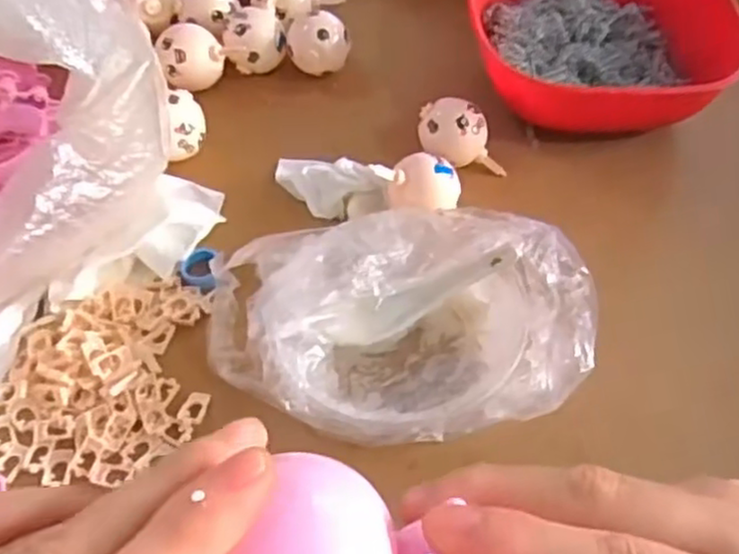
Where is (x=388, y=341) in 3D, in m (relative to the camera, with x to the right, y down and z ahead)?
(0.013, 0.040, 0.445)

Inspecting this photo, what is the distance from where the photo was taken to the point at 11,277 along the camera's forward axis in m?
0.427

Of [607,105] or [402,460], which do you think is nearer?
[402,460]

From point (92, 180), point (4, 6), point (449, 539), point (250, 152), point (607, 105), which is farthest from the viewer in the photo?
point (250, 152)

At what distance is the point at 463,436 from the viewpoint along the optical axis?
414 mm

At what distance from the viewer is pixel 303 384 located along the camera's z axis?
1.284 ft

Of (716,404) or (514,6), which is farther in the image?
(514,6)

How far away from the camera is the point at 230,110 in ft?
1.899

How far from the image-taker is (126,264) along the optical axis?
48.9cm

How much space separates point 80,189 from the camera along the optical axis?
0.433m

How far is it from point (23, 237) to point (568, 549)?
36.0cm

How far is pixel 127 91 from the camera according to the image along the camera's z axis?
43.2 centimetres

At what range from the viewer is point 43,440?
0.429 meters

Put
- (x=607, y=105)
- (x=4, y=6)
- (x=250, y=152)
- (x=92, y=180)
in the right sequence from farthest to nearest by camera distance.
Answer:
1. (x=250, y=152)
2. (x=607, y=105)
3. (x=92, y=180)
4. (x=4, y=6)

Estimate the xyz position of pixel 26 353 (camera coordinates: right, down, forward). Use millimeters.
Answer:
(-197, 45, 452)

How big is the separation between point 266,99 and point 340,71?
6.6 cm

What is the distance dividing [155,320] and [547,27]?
1.209ft

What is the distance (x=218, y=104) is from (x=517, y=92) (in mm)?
232

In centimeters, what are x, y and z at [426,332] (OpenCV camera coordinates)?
(3.8, 3.6, 45.5)

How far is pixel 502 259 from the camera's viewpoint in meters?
0.432

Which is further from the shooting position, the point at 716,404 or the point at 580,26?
the point at 580,26

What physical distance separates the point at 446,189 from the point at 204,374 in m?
0.192

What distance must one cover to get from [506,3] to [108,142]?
330 millimetres
